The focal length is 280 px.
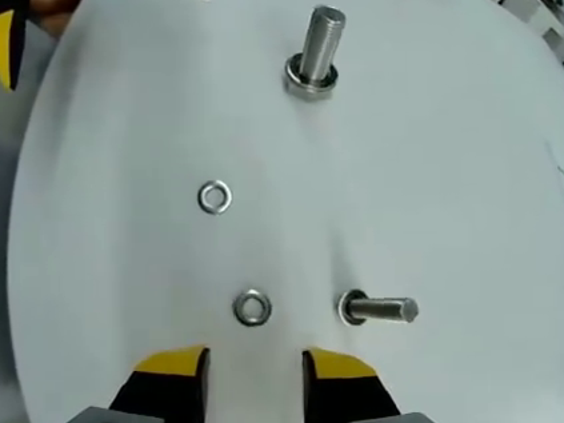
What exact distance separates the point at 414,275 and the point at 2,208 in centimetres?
29.9

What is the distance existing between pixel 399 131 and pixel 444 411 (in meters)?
0.206

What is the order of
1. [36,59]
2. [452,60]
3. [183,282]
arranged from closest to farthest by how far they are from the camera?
[183,282], [36,59], [452,60]

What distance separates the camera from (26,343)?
4.31 inches

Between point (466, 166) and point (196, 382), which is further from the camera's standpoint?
point (466, 166)

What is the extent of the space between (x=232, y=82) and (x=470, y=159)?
20.1 centimetres

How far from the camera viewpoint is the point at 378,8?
0.252m

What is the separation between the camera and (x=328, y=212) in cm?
16.5

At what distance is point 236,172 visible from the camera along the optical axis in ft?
0.537

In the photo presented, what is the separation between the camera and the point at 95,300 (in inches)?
5.07

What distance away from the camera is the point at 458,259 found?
0.171 metres

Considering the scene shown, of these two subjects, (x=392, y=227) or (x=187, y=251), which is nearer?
(x=187, y=251)

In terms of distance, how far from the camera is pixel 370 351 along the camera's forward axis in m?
0.144

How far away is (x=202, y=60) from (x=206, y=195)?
112 mm

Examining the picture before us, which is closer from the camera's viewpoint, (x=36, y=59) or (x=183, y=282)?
(x=183, y=282)

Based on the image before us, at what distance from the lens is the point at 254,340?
13.7 centimetres

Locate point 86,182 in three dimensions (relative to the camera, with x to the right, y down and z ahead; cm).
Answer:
(-12.3, -2.1, 14.8)

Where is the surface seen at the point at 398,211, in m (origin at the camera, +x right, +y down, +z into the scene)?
(0.075, -0.001, 0.173)

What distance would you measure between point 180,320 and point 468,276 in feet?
0.633

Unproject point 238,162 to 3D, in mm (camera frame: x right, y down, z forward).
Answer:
(-26, -30, 166)

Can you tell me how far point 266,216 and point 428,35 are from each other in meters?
0.299

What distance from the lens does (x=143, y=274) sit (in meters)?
0.138

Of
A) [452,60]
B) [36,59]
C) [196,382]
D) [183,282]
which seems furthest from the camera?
[452,60]
